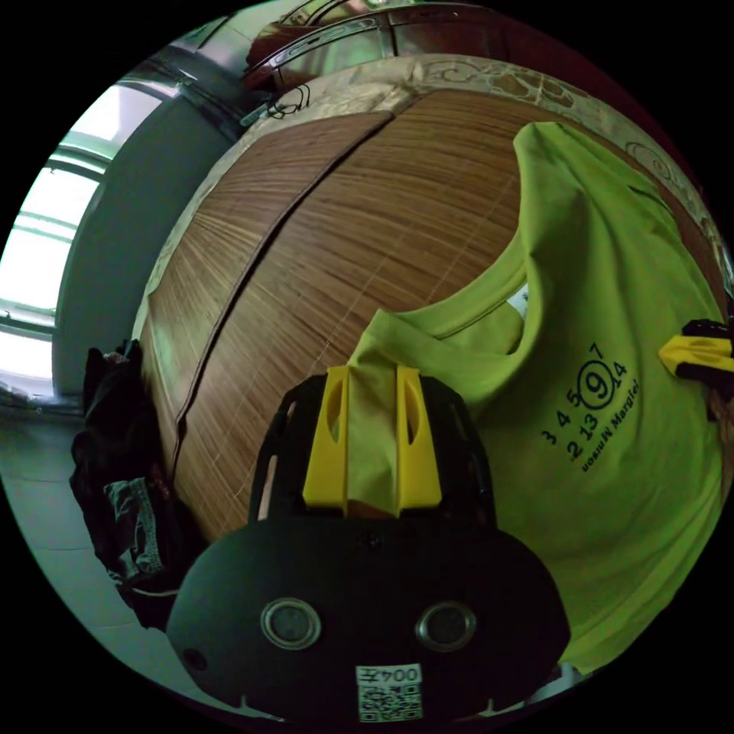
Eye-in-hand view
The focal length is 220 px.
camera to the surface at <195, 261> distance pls Approximately 48.0 centimeters.
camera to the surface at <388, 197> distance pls Approximately 25.4 centimeters.
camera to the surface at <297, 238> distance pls Approximately 30.7 centimeters.
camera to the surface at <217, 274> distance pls Approximately 39.8 centimeters.
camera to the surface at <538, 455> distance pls Approximately 16.6 centimeters.
